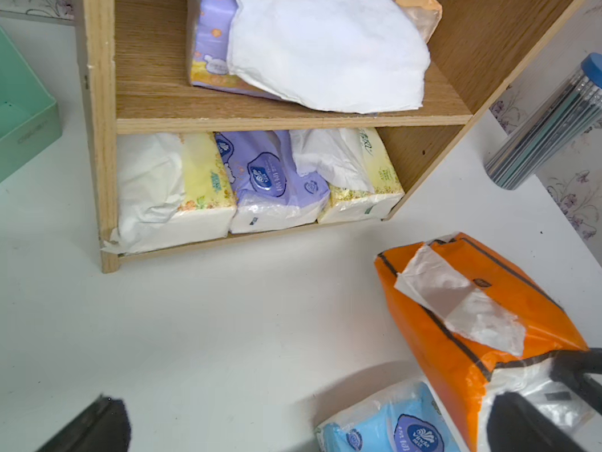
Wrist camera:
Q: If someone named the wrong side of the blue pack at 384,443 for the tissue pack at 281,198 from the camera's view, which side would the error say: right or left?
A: Right.
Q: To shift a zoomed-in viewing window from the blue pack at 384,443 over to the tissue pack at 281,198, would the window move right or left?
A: Left.
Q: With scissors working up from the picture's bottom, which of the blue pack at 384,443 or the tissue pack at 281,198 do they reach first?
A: The blue pack.
